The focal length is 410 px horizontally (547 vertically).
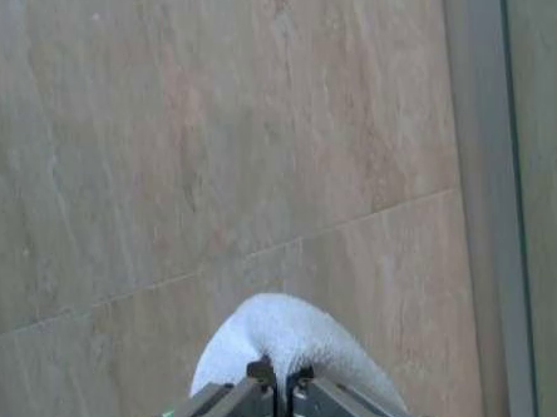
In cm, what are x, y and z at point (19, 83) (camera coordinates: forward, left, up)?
(32.8, 21.4, 7.8)

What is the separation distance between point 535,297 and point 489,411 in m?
0.09

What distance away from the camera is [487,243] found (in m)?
0.35

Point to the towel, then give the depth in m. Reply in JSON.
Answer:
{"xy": [285, 334], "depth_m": 0.187}

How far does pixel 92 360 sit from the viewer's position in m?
0.35

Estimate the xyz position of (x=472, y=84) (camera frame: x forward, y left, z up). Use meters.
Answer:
(0.335, -0.154, 0.074)

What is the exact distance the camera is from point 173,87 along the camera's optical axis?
337 mm

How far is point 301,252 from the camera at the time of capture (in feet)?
1.16

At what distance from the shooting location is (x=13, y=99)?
32.9 cm

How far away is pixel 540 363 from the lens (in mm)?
383

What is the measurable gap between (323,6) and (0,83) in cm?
27.0

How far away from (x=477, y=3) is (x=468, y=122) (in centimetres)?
6.8

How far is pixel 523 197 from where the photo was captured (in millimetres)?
372

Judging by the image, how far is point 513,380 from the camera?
35.2 centimetres

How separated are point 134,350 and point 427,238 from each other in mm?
270
